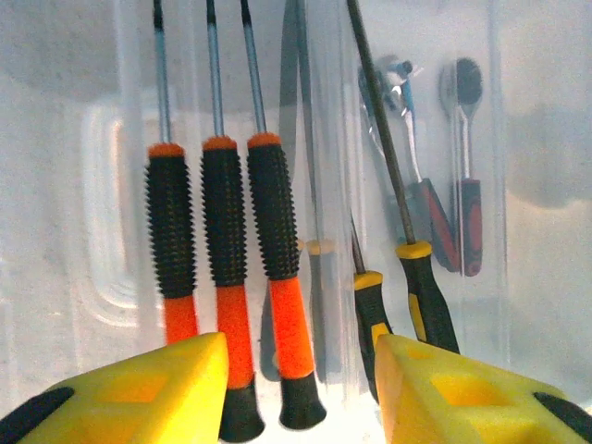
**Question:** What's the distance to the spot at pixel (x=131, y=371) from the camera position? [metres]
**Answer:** Looks like 0.070 metres.

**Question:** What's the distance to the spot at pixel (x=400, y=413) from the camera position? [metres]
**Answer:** Looks like 0.072 metres.

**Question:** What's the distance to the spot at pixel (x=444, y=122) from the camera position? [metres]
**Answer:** Looks like 0.256 metres.

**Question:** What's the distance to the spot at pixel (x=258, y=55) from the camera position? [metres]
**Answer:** Looks like 0.228 metres.

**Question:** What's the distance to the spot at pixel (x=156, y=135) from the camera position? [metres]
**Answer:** Looks like 0.215 metres.

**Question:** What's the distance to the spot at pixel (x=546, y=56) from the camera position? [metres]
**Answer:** Looks like 0.275 metres.

